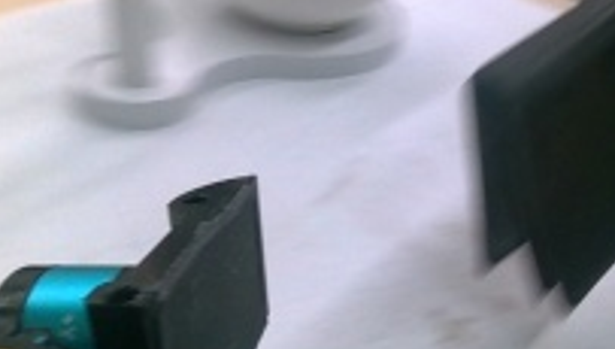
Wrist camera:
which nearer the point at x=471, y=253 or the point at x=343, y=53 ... The point at x=471, y=253.
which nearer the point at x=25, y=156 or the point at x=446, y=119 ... The point at x=25, y=156.
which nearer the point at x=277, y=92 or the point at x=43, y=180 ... The point at x=43, y=180.
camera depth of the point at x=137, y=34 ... 34.3 centimeters.
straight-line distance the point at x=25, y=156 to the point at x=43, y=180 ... 2.0 centimeters.
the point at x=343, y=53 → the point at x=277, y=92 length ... 5.3 centimeters.
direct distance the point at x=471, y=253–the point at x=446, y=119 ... 12.0 centimeters.
